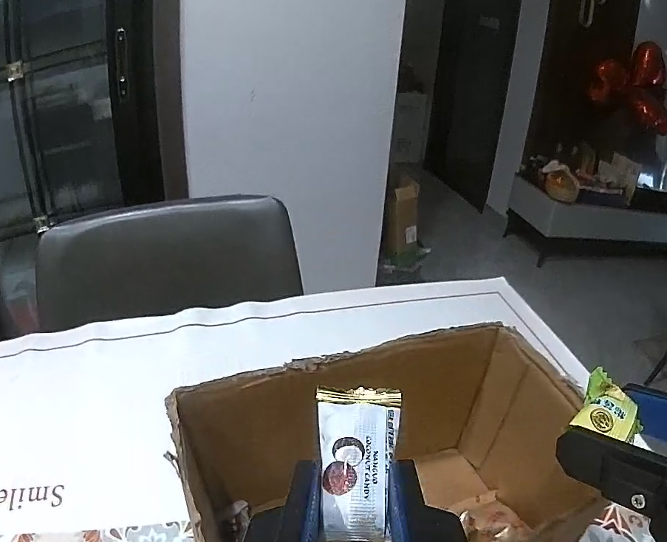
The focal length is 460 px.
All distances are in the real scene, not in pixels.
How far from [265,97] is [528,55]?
1768mm

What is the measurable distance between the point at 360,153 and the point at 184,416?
1.192 m

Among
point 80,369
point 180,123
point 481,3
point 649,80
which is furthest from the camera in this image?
point 481,3

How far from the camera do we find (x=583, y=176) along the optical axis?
7.261ft

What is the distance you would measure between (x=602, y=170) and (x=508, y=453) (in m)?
2.576

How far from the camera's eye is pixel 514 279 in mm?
2132

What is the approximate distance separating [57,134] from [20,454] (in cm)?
112.0

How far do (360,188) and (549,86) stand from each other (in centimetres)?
150.9

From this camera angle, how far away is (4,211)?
3.950 ft

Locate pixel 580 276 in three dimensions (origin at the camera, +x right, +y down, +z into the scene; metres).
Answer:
(1.337, -0.018, 2.227)

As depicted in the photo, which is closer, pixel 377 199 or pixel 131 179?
pixel 131 179

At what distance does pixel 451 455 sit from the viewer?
1.225 feet

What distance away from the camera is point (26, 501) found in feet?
1.012

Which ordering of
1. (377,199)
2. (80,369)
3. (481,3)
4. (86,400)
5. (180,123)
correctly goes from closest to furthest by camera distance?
(86,400), (80,369), (180,123), (377,199), (481,3)

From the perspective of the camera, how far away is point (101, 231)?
56.4cm

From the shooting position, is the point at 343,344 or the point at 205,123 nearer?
the point at 343,344

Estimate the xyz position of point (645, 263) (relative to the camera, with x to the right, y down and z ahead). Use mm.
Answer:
(2021, -141, 2477)

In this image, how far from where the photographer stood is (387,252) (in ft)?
5.247

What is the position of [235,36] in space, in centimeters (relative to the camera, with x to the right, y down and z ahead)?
(-25.6, -62.9, 107.0)

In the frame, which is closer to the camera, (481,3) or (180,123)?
(180,123)

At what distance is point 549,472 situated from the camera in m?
0.272

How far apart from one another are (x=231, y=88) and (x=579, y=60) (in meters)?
1.953

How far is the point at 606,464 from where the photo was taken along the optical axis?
0.111 m
